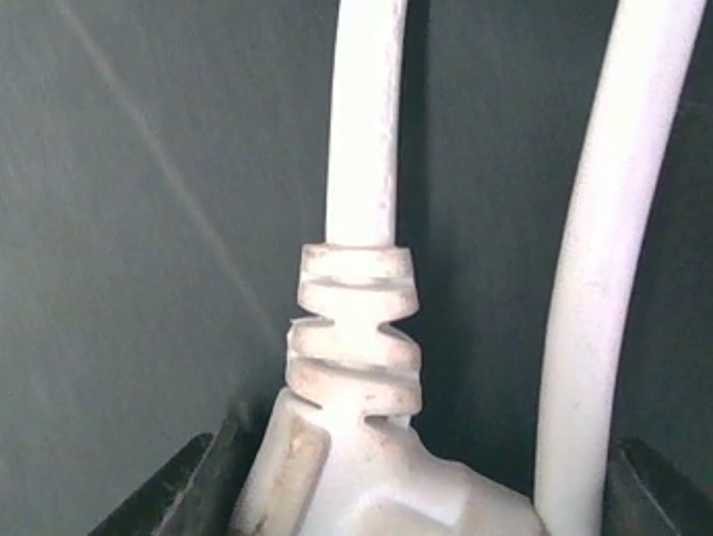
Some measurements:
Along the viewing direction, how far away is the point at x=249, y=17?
93 millimeters.
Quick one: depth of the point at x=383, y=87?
85 millimeters.
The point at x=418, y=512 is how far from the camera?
79 millimeters.
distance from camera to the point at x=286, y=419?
84 millimeters.
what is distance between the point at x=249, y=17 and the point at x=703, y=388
73 millimeters.
